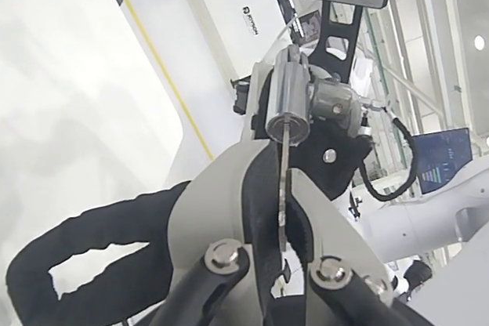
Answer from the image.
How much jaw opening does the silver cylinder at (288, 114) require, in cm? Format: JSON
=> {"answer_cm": 1.8}
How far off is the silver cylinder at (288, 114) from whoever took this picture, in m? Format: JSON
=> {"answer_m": 0.163}
